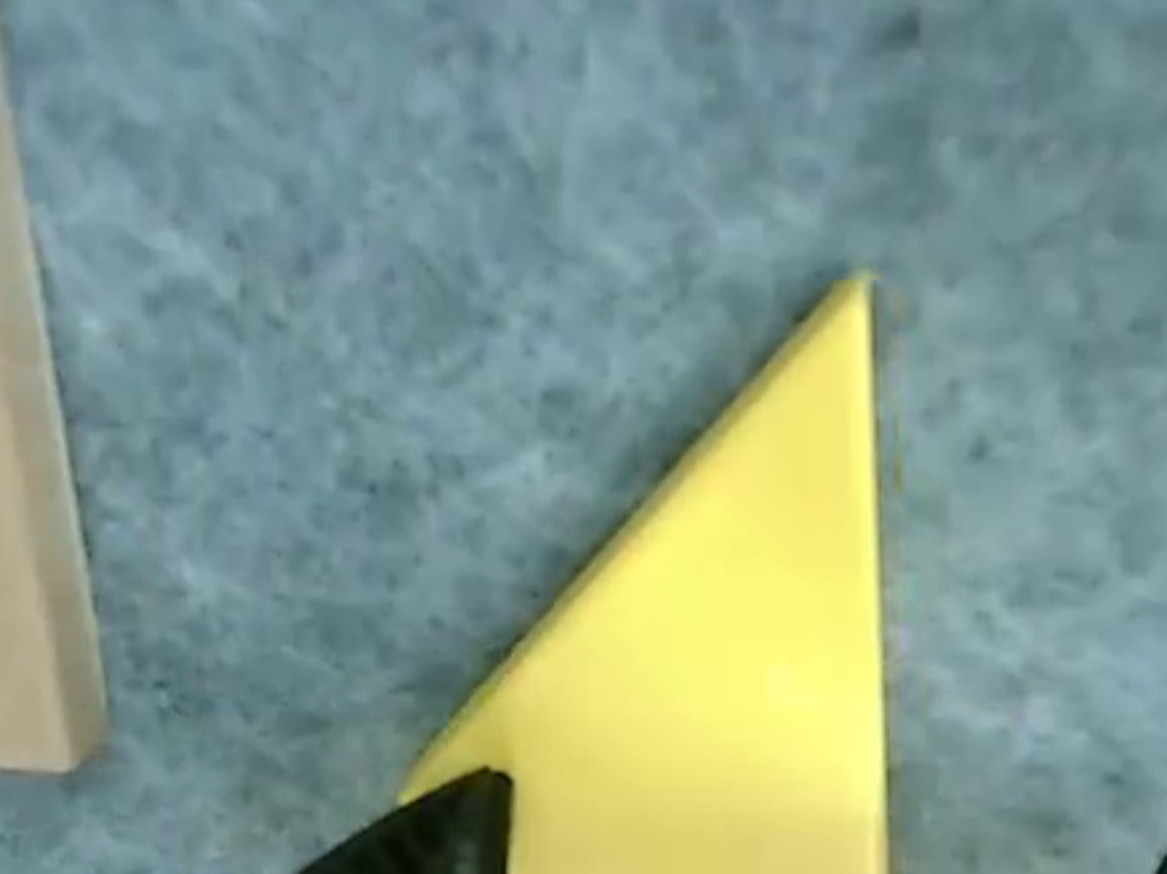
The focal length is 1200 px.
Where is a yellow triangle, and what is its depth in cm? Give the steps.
Pixel: (688, 723)
Opposite edges: (446, 731), (883, 717)
Span in pixels = sqrt((883 - 446)^2 + (731 - 717)^2) = 437 px
Physical span ≈ 4.1 cm
Distance from the camera = focal length * physical span / span in pixels = 1200 * 4.1 / 437 = 11.3 cm
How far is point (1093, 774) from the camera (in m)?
0.12
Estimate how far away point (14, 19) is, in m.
0.09
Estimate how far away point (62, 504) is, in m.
0.11
